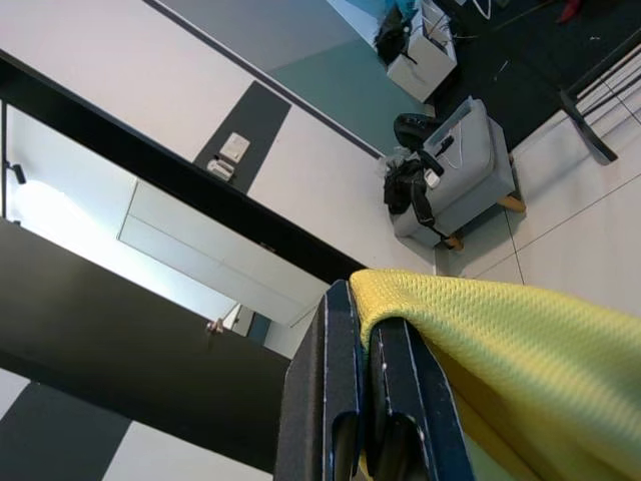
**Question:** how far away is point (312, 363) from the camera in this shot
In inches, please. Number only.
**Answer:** 2.9

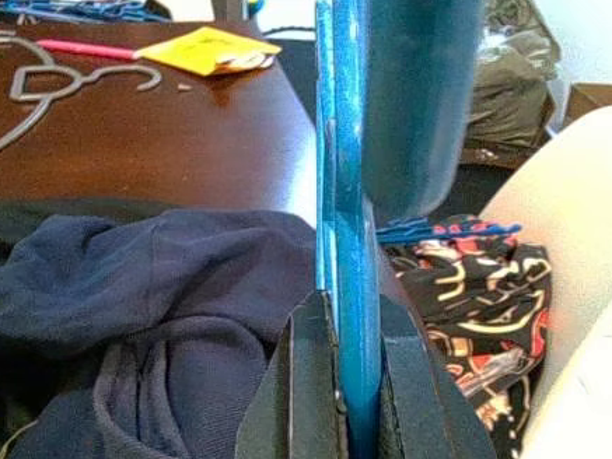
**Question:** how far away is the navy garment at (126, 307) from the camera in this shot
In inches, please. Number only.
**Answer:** 10.1

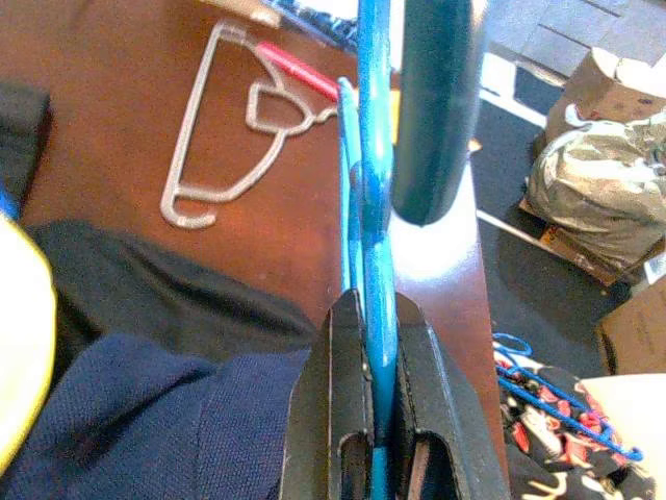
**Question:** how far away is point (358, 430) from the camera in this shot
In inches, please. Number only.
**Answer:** 2.5

